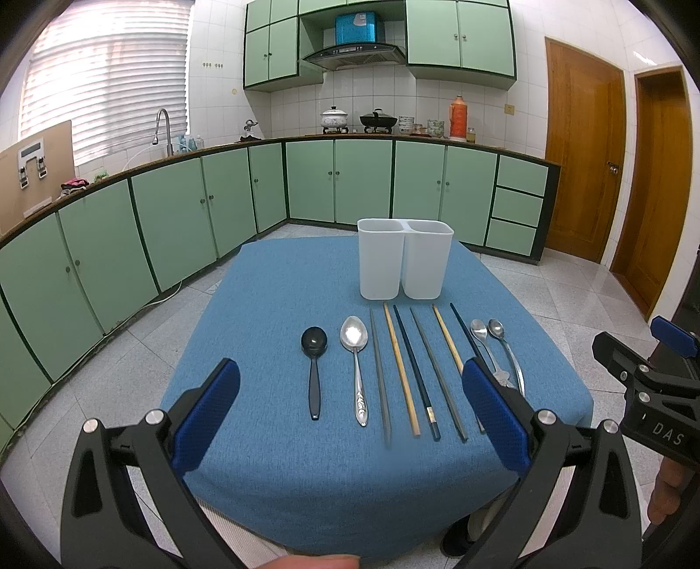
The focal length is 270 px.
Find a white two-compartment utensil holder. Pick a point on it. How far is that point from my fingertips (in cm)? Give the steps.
Where the fingertips would meet: at (351, 359), depth: about 13.1 cm
White two-compartment utensil holder: at (414, 245), depth: about 40.4 cm
Forward = object depth - fingertip depth = 40.4 - 13.1 = 27.3 cm
Right of the fingertips: about 9.6 cm
Down from the fingertips: about -10.1 cm
Straight-line distance = sqrt(forward^2 + right^2 + down^2) = sqrt(27.3^2 + 9.6^2 + (-10.1)^2) = 30.7 cm
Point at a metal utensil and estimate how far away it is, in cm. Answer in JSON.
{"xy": [497, 331], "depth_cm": 37.3}
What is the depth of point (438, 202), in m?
1.79
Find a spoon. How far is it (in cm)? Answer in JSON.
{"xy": [314, 340], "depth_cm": 35.5}
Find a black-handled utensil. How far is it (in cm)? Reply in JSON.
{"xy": [409, 350], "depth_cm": 35.2}
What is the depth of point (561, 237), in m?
1.95
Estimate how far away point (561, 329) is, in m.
1.12
